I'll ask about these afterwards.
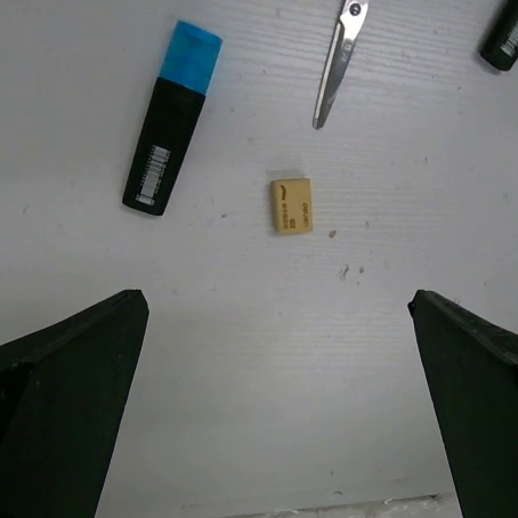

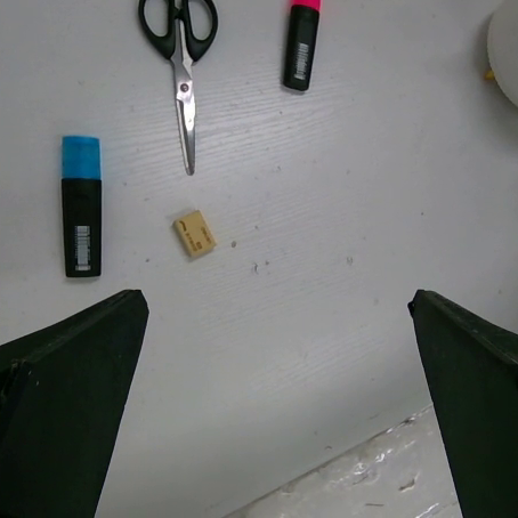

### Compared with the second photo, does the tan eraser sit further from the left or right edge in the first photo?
left

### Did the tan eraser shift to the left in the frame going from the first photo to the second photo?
yes

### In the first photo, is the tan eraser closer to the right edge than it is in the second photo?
yes

